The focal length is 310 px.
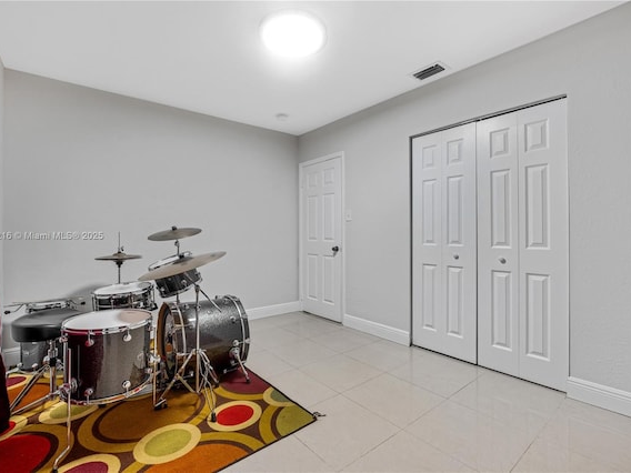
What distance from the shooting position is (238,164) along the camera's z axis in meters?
4.00

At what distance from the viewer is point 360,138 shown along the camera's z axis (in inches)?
144

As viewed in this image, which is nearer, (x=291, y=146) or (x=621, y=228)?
(x=621, y=228)

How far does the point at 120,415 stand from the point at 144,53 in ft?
8.49

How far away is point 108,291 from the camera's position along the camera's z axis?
2.46 metres

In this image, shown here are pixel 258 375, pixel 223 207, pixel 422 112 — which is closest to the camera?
pixel 258 375

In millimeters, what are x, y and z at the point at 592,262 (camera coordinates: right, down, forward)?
(1821, 171, 2055)

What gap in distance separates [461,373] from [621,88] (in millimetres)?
2236

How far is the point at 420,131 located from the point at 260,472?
2925 millimetres

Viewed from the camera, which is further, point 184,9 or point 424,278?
point 424,278

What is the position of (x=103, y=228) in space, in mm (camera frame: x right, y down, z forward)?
(-2089, -82, 3110)

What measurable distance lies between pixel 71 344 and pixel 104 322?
176 mm

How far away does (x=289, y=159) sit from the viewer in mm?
4498

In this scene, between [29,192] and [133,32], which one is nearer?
[133,32]

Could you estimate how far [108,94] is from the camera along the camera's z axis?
3119 mm

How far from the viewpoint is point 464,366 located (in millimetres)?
2655

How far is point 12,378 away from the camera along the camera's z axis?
2.47m

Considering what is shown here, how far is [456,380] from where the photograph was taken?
243 centimetres

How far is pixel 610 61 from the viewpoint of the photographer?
198cm

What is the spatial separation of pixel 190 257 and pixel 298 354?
4.79 feet

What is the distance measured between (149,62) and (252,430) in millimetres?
2827

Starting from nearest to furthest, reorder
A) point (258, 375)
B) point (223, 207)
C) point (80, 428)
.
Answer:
1. point (80, 428)
2. point (258, 375)
3. point (223, 207)

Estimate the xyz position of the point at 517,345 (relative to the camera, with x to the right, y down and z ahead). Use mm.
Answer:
(1557, 844, 2418)
